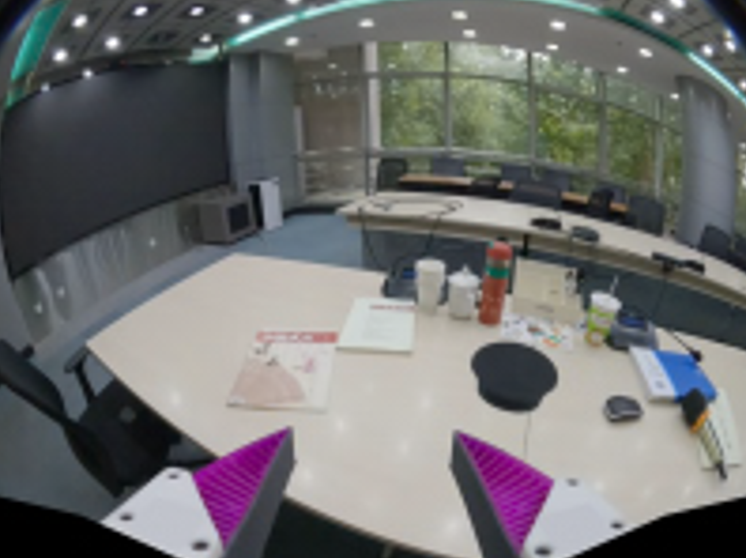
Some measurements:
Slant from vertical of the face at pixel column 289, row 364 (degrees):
89
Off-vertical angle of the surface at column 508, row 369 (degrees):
89
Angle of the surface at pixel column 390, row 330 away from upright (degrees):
89
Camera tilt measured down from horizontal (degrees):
24
